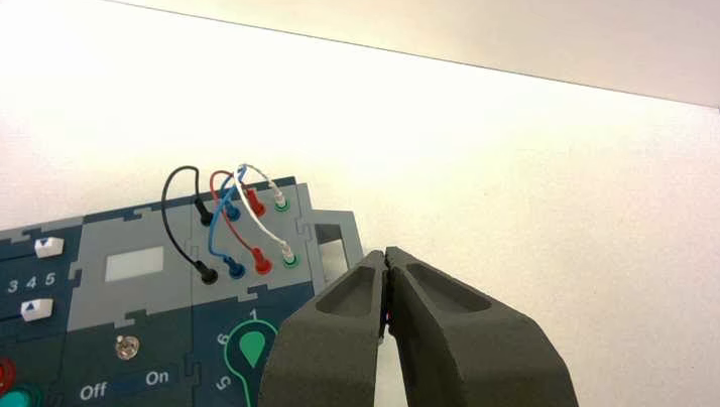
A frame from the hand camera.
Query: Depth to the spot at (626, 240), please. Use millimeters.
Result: 463 millimeters
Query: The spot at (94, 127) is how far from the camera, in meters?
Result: 0.572 meters
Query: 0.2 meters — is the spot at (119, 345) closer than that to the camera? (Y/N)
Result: N
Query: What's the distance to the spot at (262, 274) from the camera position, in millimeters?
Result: 365 millimeters
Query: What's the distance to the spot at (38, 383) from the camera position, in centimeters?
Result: 32.5 centimeters
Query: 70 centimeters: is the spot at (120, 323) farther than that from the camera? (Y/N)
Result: N
